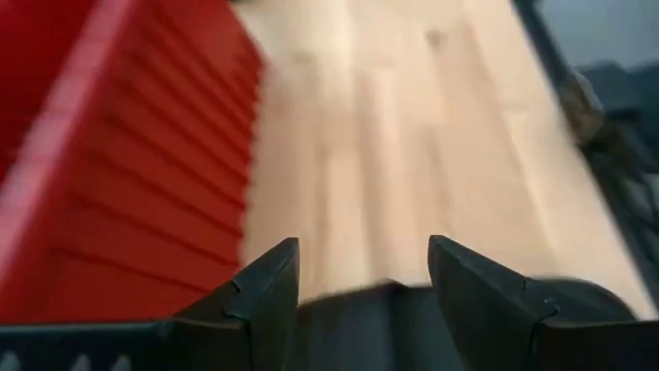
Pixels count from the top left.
Of the two, the point at (312,162) and the dark slide at pixel (359,319), which is closest to the camera? -> The dark slide at pixel (359,319).
How far back from the point at (186,204) is the point at (314,237) along the optical axis? -> 5.4 cm.
how far between the point at (305,129) and the dark slide at pixel (359,319) -> 23.2 cm.
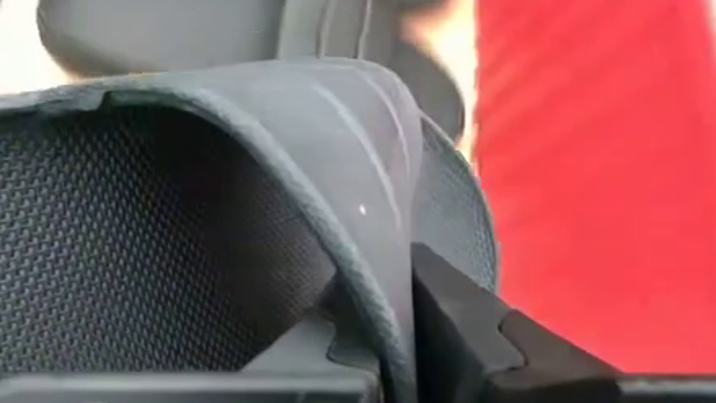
Of the two, the point at (80,250) and the point at (338,247), which is closest to the camera? -> The point at (338,247).
How far back from the lifted slide at pixel (142,235) is the point at (550,302) along the optical axis? -> 13.5 cm.
how far between the point at (661,188) and the lifted slide at pixel (142,235) -> 18.2 cm.
